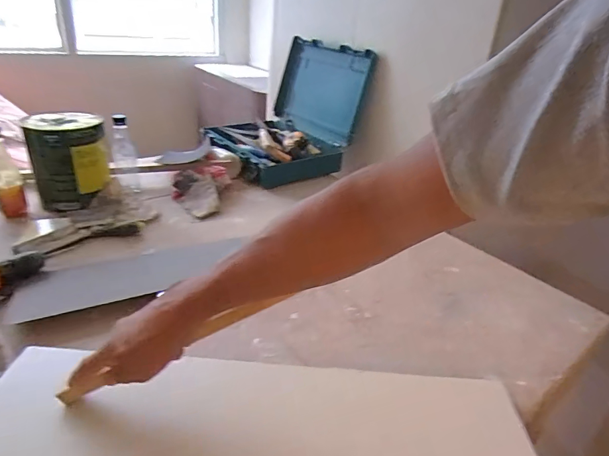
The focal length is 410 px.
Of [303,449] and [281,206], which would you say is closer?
[303,449]

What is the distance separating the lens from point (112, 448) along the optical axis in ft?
1.616

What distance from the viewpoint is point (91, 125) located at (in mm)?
931

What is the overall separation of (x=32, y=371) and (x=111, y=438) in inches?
6.18

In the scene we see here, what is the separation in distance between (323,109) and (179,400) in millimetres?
1031

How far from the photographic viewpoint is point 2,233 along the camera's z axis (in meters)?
0.875

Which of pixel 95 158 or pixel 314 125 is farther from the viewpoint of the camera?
pixel 314 125

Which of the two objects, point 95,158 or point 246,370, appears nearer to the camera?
point 246,370

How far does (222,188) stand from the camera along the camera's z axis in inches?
42.67

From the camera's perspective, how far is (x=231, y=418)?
539 mm

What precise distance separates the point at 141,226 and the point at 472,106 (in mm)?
807

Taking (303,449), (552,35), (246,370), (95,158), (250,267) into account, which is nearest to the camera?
(552,35)

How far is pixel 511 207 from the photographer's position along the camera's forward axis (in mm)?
256

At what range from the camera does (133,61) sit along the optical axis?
7.452 ft

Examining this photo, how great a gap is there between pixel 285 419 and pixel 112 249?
0.513 metres

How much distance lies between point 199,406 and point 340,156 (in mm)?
877

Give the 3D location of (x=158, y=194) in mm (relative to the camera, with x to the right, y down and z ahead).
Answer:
(-377, -88, 1070)

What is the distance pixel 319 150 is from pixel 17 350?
2.876ft

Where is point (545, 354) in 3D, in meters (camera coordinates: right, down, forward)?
(0.392, 0.204, 0.656)

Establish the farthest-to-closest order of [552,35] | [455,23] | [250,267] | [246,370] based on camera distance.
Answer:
1. [455,23]
2. [246,370]
3. [250,267]
4. [552,35]

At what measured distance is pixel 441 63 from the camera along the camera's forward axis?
1.220 meters

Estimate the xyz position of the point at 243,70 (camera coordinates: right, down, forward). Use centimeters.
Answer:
(-39.3, -102.9, 261.3)

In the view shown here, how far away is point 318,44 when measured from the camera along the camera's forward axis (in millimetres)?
1328
